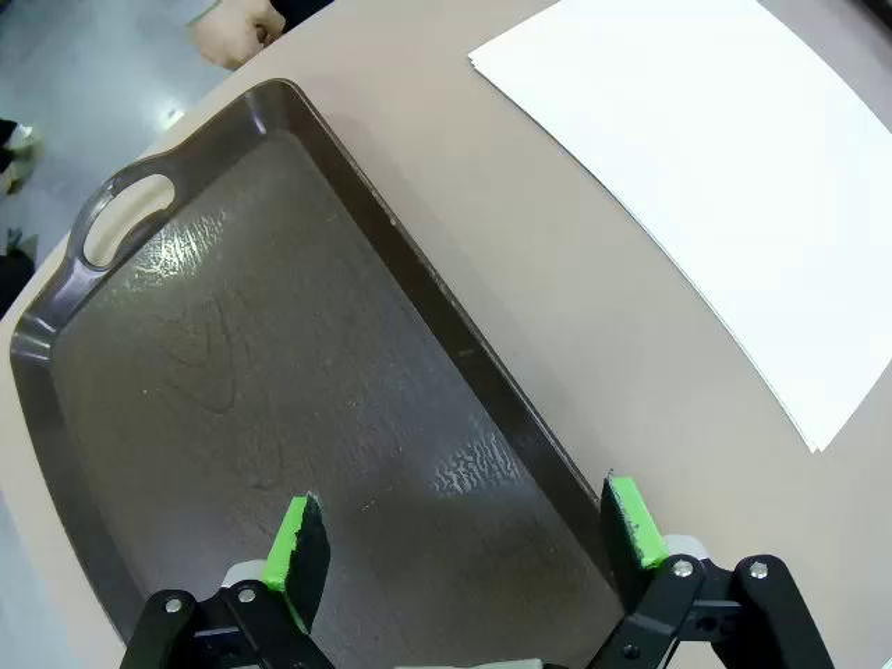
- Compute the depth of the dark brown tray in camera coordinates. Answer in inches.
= 10.5
